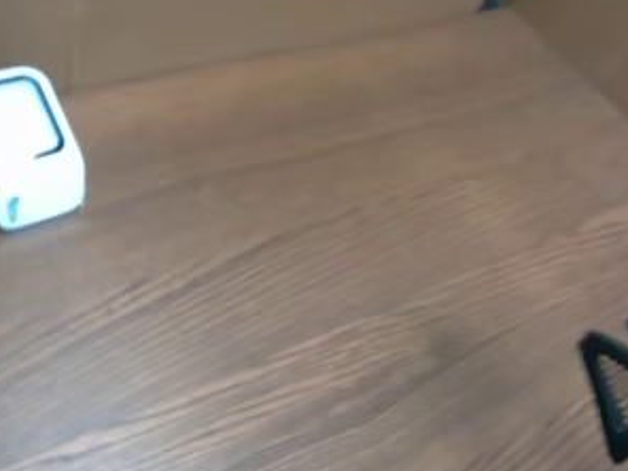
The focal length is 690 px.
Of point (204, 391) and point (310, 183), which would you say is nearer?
point (204, 391)

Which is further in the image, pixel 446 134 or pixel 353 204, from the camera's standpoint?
pixel 446 134

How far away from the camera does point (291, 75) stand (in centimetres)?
88.2

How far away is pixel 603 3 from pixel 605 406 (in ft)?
2.466

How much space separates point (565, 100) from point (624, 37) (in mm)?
110

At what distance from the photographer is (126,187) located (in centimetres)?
68.5

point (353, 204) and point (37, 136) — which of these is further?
point (353, 204)

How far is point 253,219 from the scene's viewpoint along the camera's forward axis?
2.350 ft

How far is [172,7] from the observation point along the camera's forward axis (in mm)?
744

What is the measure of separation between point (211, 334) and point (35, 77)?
286 millimetres

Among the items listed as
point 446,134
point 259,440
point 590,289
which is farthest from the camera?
point 446,134

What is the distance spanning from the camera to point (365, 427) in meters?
0.614

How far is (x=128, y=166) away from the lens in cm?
70.3

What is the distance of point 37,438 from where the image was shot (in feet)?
1.652

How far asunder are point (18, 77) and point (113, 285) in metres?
0.208

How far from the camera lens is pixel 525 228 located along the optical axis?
33.44 inches

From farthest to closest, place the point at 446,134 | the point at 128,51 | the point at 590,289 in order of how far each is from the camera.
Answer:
the point at 446,134 → the point at 590,289 → the point at 128,51

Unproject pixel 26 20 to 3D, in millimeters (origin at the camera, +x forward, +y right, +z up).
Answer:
(642, -275, 208)

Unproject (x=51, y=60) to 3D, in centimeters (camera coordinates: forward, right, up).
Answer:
(69.8, -27.2, 18.3)

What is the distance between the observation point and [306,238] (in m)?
0.726

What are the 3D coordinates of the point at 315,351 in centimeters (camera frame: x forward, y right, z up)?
(64.4, -0.1, -10.8)

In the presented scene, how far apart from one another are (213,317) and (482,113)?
20.08 inches

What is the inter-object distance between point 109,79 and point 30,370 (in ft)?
1.210
